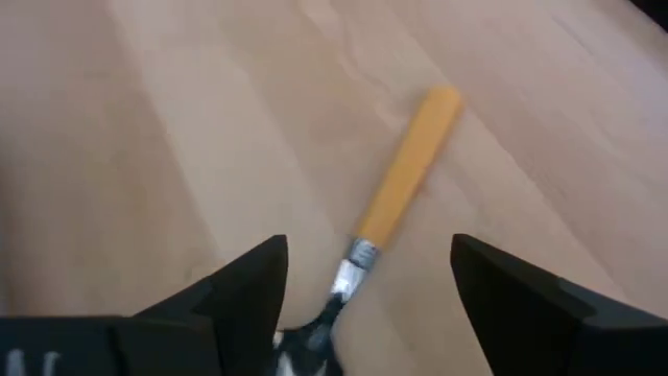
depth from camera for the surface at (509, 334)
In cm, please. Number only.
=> 7.6
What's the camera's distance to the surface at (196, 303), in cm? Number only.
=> 6.3
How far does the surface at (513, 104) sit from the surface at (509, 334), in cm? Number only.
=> 14.3
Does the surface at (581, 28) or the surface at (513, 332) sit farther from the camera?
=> surface at (581, 28)
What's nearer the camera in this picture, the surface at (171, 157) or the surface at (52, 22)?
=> surface at (171, 157)
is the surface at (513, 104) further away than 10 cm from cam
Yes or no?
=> yes
